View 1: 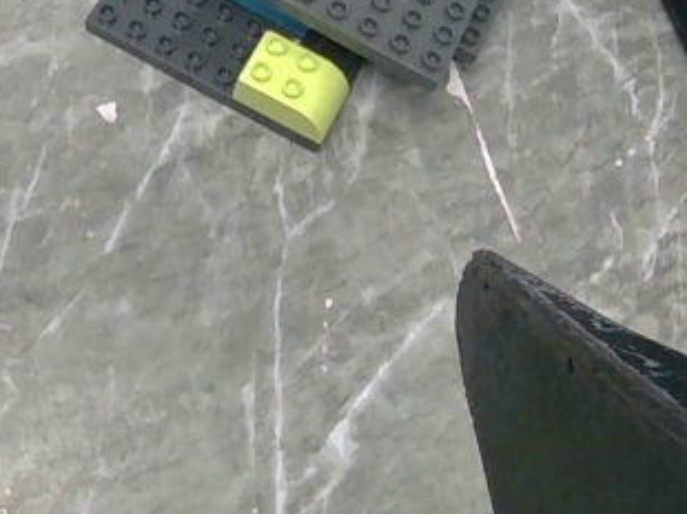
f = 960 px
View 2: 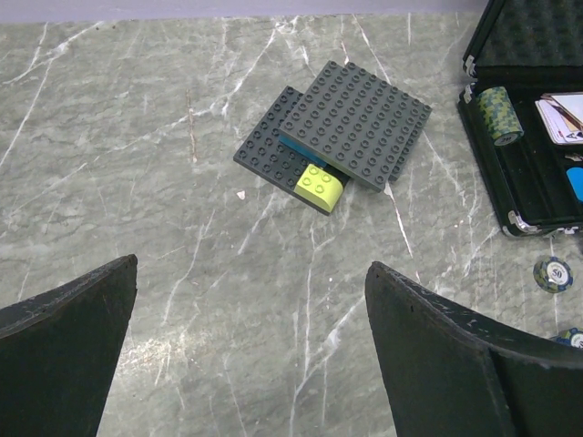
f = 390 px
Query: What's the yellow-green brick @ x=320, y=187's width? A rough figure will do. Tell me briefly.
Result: 5 cm, roughly.
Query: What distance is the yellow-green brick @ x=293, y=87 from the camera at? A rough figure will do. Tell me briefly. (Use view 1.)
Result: 44 cm or so.
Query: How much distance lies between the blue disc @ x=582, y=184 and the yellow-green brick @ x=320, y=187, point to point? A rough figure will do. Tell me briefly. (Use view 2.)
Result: 36 cm
